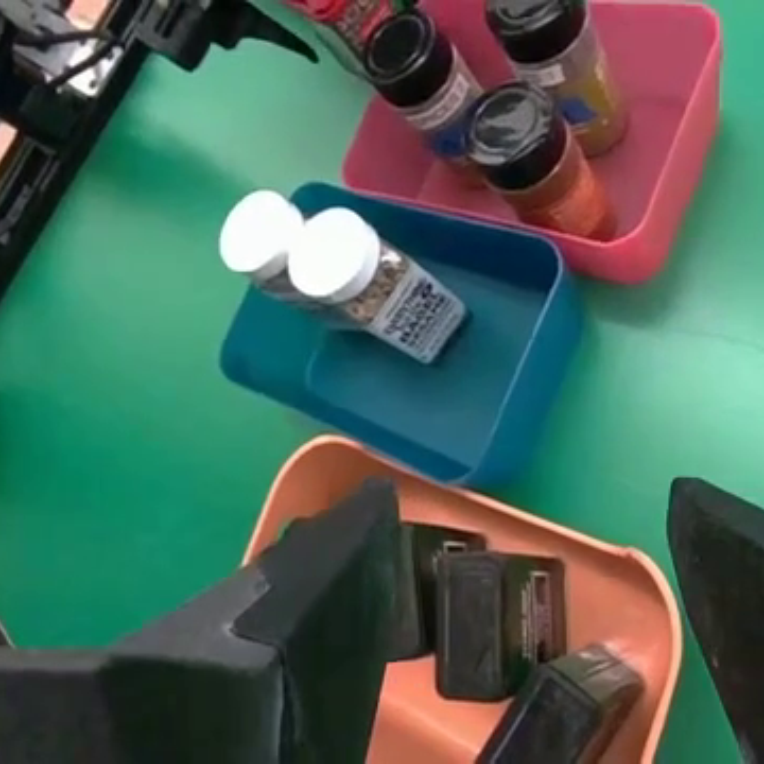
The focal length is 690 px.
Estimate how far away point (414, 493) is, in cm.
38.0
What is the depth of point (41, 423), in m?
0.57
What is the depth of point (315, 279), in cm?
32.8
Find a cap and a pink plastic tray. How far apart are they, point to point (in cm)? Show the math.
Cap: at (334, 251), depth ≈ 32.8 cm
Pink plastic tray: at (661, 39), depth ≈ 34.7 cm
Difference across the image ≈ 19.6 cm
Depth difference = 34.7 - 32.8 = 1.9 cm
Distance = √(difference across the image² + depth difference²) = √(19.6² + 1.9²) = 19.7 cm
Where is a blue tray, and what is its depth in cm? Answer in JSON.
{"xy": [448, 414], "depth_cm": 40.1}
